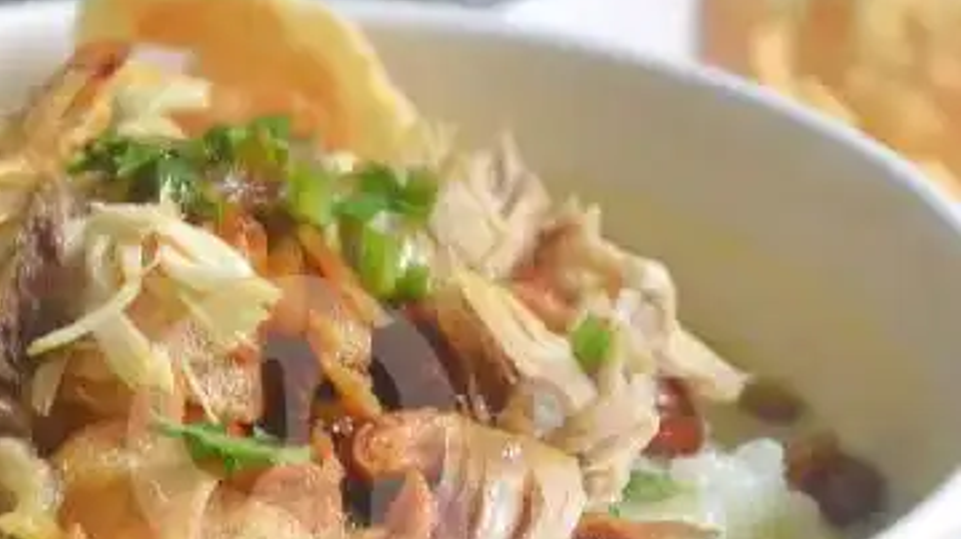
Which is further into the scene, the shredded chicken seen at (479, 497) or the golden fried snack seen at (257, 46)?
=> golden fried snack
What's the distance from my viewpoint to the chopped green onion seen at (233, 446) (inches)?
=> 12.4
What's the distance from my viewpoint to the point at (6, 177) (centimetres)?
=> 35.1
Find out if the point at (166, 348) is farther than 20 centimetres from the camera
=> yep
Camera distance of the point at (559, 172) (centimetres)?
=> 39.6
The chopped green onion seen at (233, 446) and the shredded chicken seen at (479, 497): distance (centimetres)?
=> 2.5
